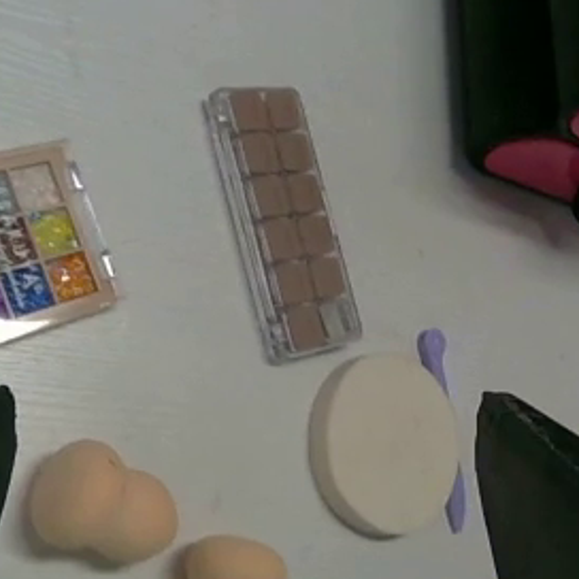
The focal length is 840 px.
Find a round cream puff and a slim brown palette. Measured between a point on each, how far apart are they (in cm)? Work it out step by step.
Round cream puff: pixel (388, 448), depth ≈ 40.3 cm
Slim brown palette: pixel (284, 220), depth ≈ 39.3 cm
Difference across the image ≈ 11.9 cm
Depth difference = 40.3 - 39.3 = 1.0 cm
Total distance = √(difference across the image² + depth difference²) = √(11.9² + 1.0²) = 11.9 cm
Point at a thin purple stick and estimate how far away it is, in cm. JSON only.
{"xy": [433, 350], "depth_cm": 44.6}
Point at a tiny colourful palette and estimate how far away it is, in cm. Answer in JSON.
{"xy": [7, 241], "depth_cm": 32.0}
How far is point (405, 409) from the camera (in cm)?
41.4
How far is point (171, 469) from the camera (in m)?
0.345
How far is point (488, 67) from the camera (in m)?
0.475
